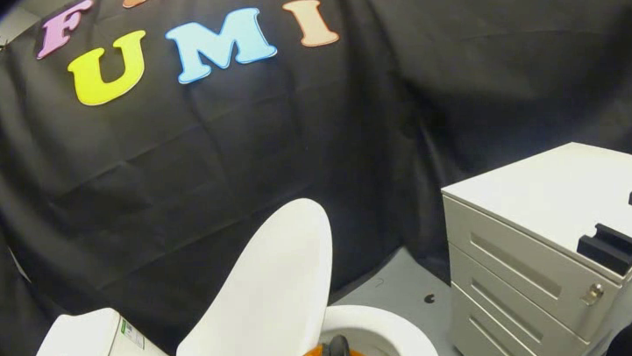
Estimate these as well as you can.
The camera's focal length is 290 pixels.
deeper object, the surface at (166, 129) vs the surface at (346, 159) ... The surface at (346, 159)
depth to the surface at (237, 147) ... 97.1 centimeters
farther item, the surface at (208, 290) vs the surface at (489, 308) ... The surface at (208, 290)
